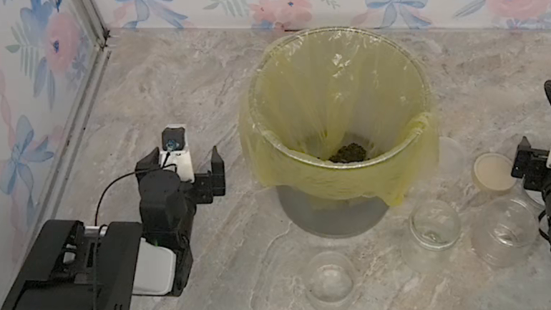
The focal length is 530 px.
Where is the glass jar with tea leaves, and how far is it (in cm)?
(435, 225), 93.3 cm
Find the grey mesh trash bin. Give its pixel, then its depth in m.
(333, 217), 0.951 m
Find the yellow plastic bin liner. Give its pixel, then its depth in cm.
(359, 100), 89.6 cm
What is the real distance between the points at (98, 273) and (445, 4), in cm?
95.5
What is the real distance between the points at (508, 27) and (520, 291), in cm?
63.4
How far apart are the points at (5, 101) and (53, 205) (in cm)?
21.2
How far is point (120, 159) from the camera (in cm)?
102.9
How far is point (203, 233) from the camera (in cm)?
93.3
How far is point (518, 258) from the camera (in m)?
0.91
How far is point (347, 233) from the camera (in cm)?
93.2
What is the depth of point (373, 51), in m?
0.85
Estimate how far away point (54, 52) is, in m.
1.09
